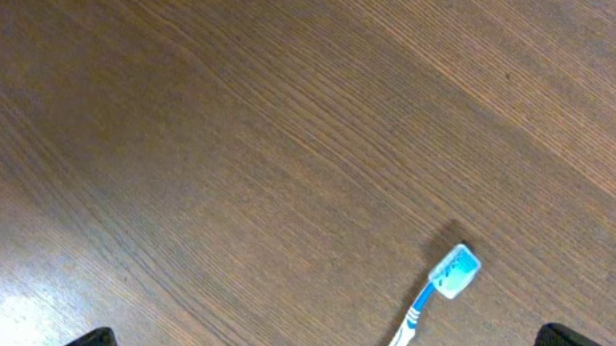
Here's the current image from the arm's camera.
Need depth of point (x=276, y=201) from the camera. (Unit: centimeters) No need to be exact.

About 34 cm

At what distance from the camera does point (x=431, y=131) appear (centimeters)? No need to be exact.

About 33 cm

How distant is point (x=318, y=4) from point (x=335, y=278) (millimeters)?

About 215 mm

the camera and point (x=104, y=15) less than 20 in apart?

Yes

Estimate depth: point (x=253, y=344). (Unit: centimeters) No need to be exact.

About 34 cm

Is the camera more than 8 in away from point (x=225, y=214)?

Yes

